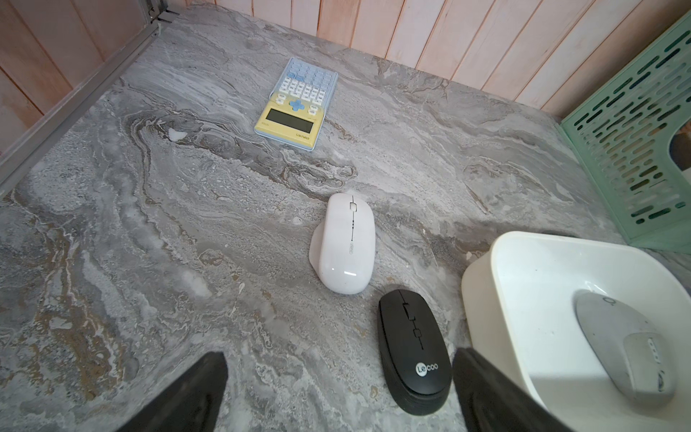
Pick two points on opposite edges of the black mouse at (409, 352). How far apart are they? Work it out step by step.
Real span ≈ 5.8 cm
Edge pixels: (381, 358), (445, 345)
Span in pixels = √((445 − 381)² + (358 − 345)²) = 65 px
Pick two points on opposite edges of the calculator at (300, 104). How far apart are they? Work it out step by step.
Real span ≈ 7.9 cm
Edge pixels: (271, 94), (325, 113)
Span in pixels = √((325 − 271)² + (113 − 94)²) = 57 px
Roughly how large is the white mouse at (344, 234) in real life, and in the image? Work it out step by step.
Real span ≈ 10.2 cm
Edge pixels: (336, 292), (350, 194)
Span in pixels = √((350 − 336)² + (292 − 194)²) = 99 px
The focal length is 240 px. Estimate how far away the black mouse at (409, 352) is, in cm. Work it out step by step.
Distance from the camera = focal length × real span ÷ span in pixels = 240 × 5.8 ÷ 65 = 21.4 cm
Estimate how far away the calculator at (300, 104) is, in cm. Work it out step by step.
Distance from the camera = focal length × real span ÷ span in pixels = 240 × 7.9 ÷ 57 = 33.3 cm
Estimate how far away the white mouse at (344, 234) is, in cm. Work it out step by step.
Distance from the camera = focal length × real span ÷ span in pixels = 240 × 10.2 ÷ 99 = 24.7 cm
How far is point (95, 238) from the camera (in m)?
0.221
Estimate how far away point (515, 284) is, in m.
0.287
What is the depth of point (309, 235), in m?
0.268
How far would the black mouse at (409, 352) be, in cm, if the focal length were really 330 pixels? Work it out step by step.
Distance from the camera = focal length × real span ÷ span in pixels = 330 × 5.8 ÷ 65 = 29.4 cm
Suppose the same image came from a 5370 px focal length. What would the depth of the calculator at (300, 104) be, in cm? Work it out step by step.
Distance from the camera = focal length × real span ÷ span in pixels = 5370 × 7.9 ÷ 57 = 744.3 cm
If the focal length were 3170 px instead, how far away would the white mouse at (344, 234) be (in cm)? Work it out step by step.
Distance from the camera = focal length × real span ÷ span in pixels = 3170 × 10.2 ÷ 99 = 326.6 cm
